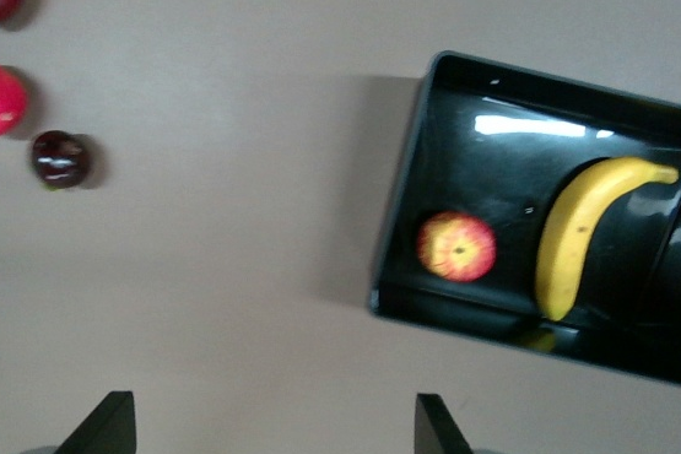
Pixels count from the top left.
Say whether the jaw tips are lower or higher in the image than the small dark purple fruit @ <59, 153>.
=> lower
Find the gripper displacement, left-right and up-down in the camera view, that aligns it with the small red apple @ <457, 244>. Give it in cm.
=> right by 15.7 and up by 3.0
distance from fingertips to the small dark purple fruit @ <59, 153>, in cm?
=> 42.1
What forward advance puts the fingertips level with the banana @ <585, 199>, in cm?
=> 31.4
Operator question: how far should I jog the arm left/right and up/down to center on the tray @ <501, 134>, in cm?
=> right by 21.6 and up by 14.2
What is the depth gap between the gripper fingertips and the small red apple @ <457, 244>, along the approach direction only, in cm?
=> 29.9
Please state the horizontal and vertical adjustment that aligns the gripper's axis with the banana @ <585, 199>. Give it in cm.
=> right by 29.0 and up by 7.4
